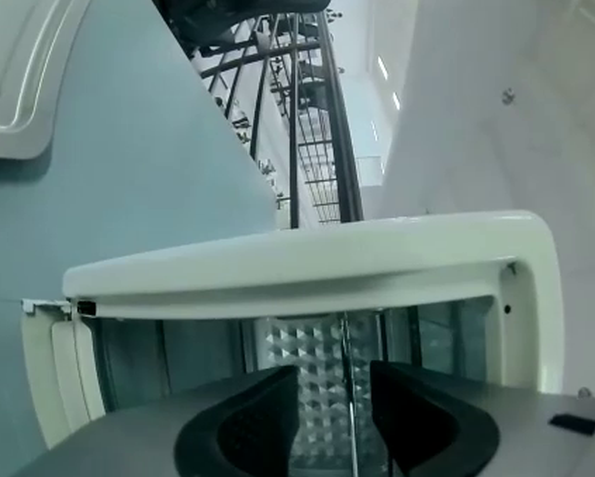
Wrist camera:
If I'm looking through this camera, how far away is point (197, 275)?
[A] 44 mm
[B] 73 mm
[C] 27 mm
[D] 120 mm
[B] 73 mm
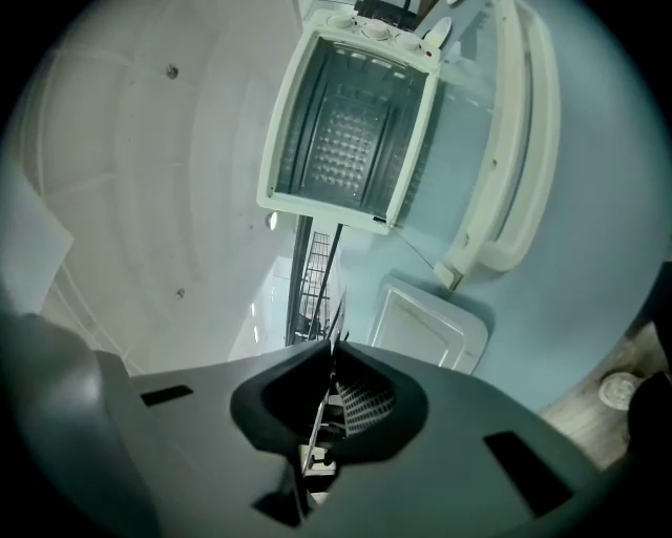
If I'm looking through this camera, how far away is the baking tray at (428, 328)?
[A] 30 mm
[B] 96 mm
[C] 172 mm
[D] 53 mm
[C] 172 mm
